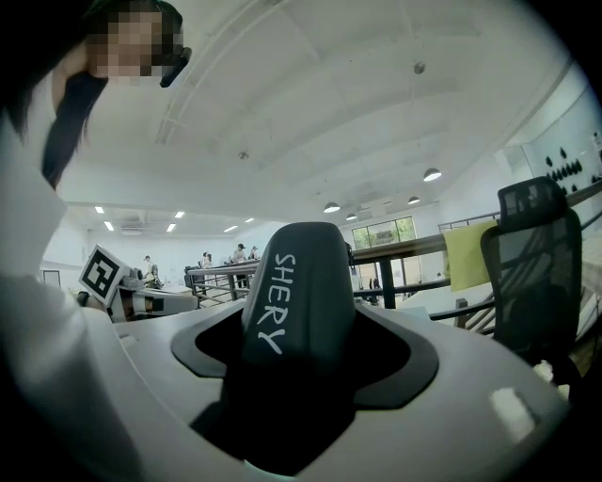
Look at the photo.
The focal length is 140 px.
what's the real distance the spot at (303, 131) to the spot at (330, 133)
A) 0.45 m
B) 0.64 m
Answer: B) 0.64 m
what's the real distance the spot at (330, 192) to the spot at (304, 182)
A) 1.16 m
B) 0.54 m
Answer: A) 1.16 m
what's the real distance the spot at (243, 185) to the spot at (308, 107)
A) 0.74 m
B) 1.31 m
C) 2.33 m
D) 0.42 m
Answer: C) 2.33 m
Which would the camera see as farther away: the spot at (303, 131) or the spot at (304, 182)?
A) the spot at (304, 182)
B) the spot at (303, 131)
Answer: A) the spot at (304, 182)
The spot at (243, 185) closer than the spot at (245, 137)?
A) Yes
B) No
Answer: B) No
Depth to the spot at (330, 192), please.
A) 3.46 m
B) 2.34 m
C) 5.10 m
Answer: C) 5.10 m
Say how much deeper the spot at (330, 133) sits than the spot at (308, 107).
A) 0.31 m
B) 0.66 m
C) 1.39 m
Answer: B) 0.66 m
